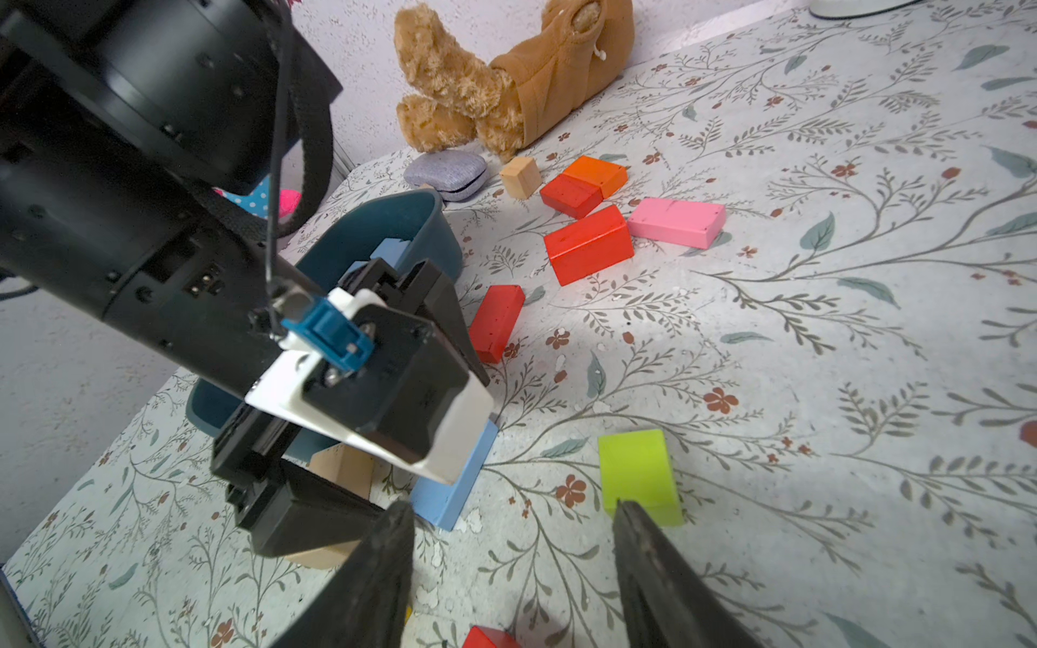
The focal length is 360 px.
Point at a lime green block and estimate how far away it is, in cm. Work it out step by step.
Pixel: (636, 477)
Endpoints: (601, 486), (673, 476)
Apparent size = √((673 − 601)² + (486 − 476)²) = 73 px
Actual size ≈ 3.0 cm
Depth = focal length × actual size ÷ apparent size = 360 × 3.0 ÷ 73 = 14.8 cm
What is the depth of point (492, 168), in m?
0.482
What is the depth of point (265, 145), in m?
0.136
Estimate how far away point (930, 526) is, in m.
0.132
